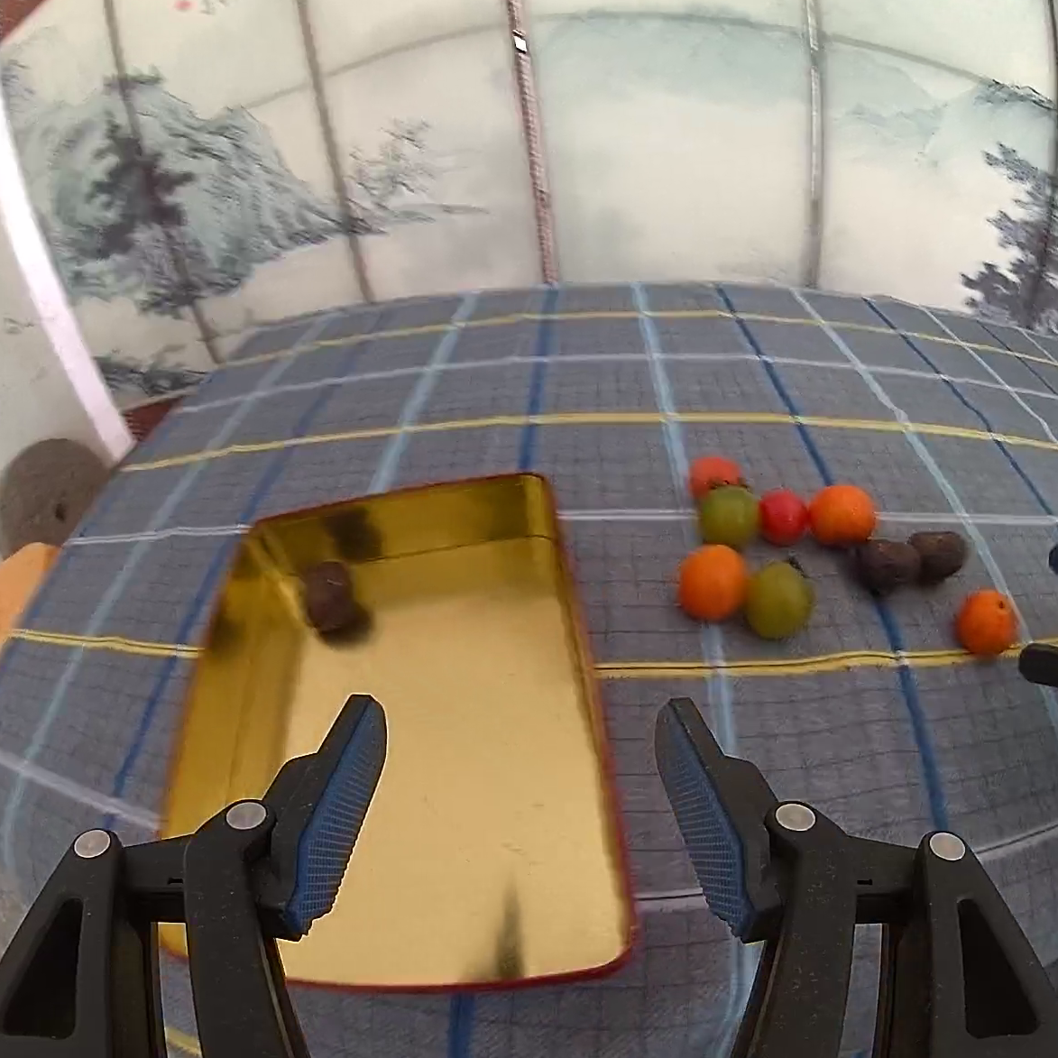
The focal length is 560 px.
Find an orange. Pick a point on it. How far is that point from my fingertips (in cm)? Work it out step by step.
Where the fingertips would meet: pixel (515, 705), depth: about 13.1 cm
Orange: pixel (713, 575), depth: about 25.5 cm
Forward = object depth - fingertip depth = 25.5 - 13.1 = 12.4 cm
Right of the fingertips: about 9.5 cm
Down from the fingertips: about -2.8 cm
Total distance = sqrt(forward^2 + right^2 + down^2) = sqrt(12.4^2 + 9.5^2 + (-2.8)^2) = 15.9 cm
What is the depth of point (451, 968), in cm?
17.2
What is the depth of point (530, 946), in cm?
17.6
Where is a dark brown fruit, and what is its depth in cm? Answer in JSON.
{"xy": [887, 566], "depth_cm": 24.5}
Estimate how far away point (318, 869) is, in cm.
7.1
